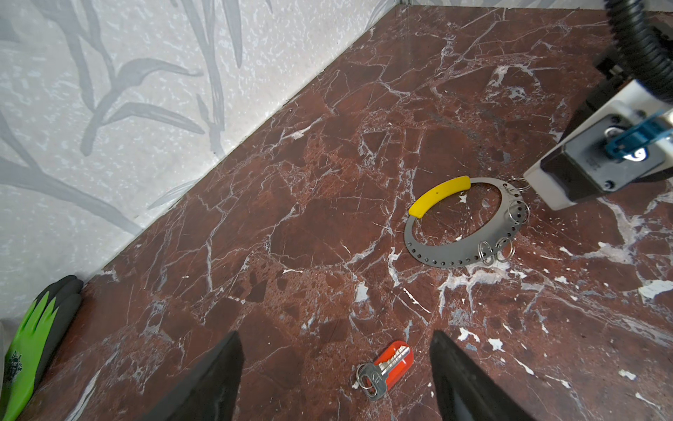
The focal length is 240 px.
Is the red-orange key sitting left or right of the fingertips?
right

From the tips of the fingers, how far forward along the approach axis is the red-orange key?
0.065 metres

in gripper frame, up/down to the red-orange key?
down by 0.128 metres

